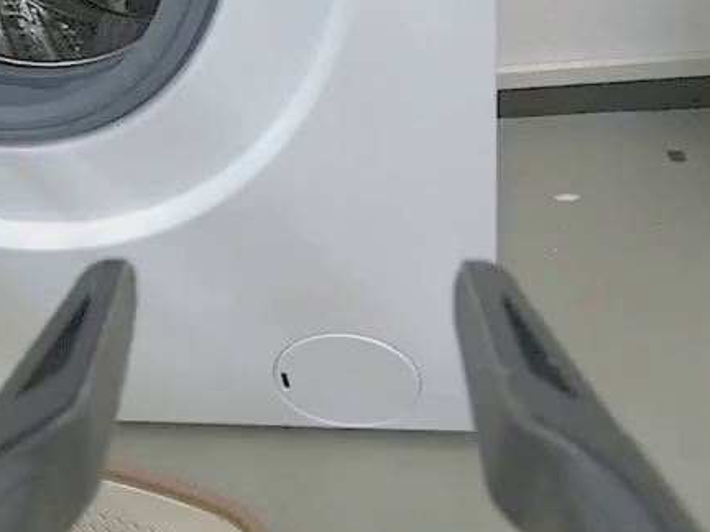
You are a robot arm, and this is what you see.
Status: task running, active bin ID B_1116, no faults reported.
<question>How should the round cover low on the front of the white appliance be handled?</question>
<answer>Pry it gently at the small dark slot on its edge, without forcing it.</answer>
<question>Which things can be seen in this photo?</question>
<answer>Washing machine, part of a cream perforated item, gripper jaws, floor, wall</answer>
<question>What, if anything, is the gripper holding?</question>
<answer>The gripper isn't holding anything; its jaws are open and empty.</answer>
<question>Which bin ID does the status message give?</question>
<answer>B_1116</answer>
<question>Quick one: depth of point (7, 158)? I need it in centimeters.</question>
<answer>53.9 centimeters</answer>
